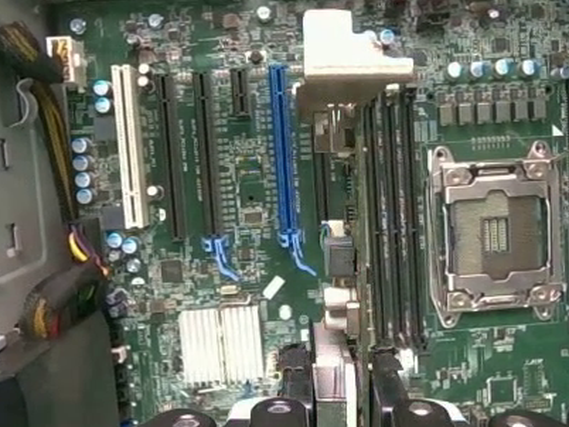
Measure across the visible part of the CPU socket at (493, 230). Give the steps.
Real size: about 8.3 cm
Opposite edges: (490, 161), (498, 308)
Size in the image = sqrt((498 - 490)^2 + (308 - 161)^2) = 147 px
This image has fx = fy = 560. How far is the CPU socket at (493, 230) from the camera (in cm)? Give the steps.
Distance = focal length * real size / size in the image = 560 * 8.3 / 147 = 31.6 cm
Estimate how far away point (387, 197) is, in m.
0.307
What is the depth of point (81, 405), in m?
0.246
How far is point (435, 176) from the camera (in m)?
0.308
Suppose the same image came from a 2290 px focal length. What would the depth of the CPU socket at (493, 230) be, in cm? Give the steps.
Distance = focal length * real size / size in the image = 2290 * 8.3 / 147 = 129.3 cm
